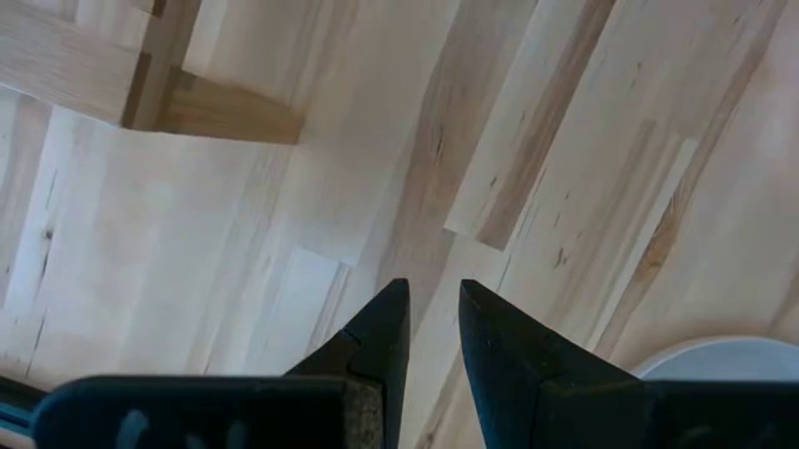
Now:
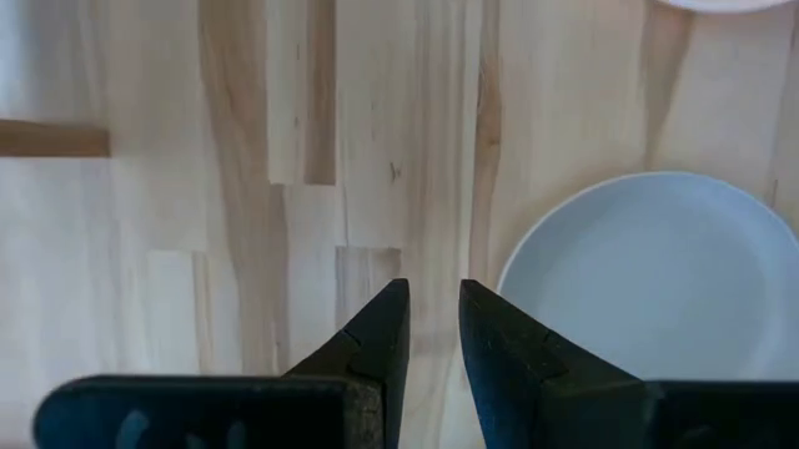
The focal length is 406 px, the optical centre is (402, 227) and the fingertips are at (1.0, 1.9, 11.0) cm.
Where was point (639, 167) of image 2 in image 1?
[767, 334]
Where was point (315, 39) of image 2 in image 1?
[543, 112]
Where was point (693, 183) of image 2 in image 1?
out of view
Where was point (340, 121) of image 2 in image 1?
[533, 196]
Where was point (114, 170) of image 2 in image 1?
[293, 159]
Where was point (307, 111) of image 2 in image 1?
[509, 173]
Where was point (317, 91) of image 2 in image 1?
[525, 161]
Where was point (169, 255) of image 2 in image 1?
[314, 257]
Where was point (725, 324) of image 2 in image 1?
out of view
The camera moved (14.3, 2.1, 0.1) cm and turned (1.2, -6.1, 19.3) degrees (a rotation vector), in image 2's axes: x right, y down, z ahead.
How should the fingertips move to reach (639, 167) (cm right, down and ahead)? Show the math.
In image 1: (767, 334)
Lens distortion: small
Corrected for the turn = (767, 334) rotated by (-1.2, 6.1, -19.3) degrees = (874, 206)
Disparity in x = 874 - 639 = 235 px
Pixels from centre = 874 - 402 = 472 px
Depth = (focal length × move right - pixels from centre × move ahead) / disparity = (406 × 14.3 - 472 × 0.1) / 235 = (5805.8 - 47.2) / 235 = 5758.6 / 235 = 24.5 cm
Right of the camera ≈ 14.5 cm
Down from the camera ≈ -3.7 cm
Offset = (right, down, depth) - fingertips = (14.5, -3.7, 24.5) - (1.0, 1.9, 11.0) = (13.5, -5.6, 13.5) cm
If I closed now, would that point be between the fingertips? no
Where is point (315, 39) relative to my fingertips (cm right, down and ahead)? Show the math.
In image 1: (543, 112)
Lens distortion: small
Corrected for the turn = (543, 112) rotated by (-1.2, 6.1, -19.3) degrees = (545, 68)
Disparity in x = 545 - 315 = 230 px
Pixels from centre = 545 - 402 = 143 px
Depth = (focal length × move right - pixels from centre × move ahead) / disparity = (406 × 14.3 - 143 × 0.1) / 230 = (5805.8 - 14.3) / 230 = 5791.5 / 230 = 25.2 cm
Right of the camera ≈ -5.5 cm
Down from the camera ≈ -11.8 cm
Offset = (right, down, depth) - fingertips = (-5.5, -11.8, 25.2) - (1.0, 1.9, 11.0) = (-6.5, -13.7, 14.2) cm
If I closed now, would that point be between the fingertips? no
